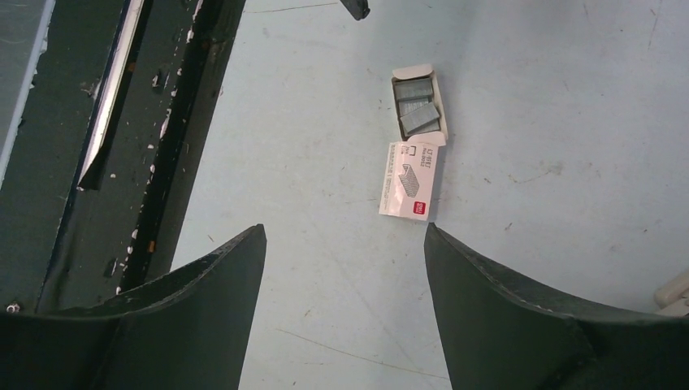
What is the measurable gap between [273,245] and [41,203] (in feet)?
0.62

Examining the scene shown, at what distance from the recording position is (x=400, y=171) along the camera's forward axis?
0.25 m

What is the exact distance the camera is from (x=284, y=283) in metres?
0.27

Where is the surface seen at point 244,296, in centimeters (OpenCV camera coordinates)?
(-3.5, 3.4, 11.8)

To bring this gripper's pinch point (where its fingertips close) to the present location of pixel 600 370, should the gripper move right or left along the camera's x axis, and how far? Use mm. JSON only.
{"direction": "right", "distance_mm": 39}

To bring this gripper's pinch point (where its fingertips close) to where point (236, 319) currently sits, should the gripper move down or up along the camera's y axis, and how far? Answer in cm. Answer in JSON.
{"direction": "down", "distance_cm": 2.3}

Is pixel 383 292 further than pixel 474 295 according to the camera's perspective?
Yes

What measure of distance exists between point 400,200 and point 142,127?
0.21m

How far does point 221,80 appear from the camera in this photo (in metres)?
0.28

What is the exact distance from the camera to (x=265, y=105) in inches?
10.87

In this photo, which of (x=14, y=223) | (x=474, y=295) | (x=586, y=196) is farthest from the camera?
(x=14, y=223)

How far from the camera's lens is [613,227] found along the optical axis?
255mm

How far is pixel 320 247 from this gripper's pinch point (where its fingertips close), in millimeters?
122

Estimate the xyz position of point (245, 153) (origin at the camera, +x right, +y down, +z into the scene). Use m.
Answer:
(-0.080, -0.032, 0.275)

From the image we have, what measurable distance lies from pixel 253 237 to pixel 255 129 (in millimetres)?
166

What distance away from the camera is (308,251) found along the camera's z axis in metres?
0.27

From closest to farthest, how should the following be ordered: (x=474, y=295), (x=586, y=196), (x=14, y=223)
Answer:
(x=474, y=295), (x=586, y=196), (x=14, y=223)

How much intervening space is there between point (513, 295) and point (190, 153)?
0.27 meters

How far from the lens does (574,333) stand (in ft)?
0.17

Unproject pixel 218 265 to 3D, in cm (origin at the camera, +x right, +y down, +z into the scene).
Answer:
(-3.6, 2.0, 9.8)

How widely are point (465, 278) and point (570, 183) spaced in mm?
209

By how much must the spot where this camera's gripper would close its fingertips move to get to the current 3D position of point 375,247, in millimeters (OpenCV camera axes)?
(23, 23, 116)

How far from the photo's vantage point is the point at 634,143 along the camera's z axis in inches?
10.09

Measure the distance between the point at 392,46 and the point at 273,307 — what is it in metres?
0.22

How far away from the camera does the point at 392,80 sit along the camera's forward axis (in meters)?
0.26

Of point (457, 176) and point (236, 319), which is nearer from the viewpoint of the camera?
point (236, 319)
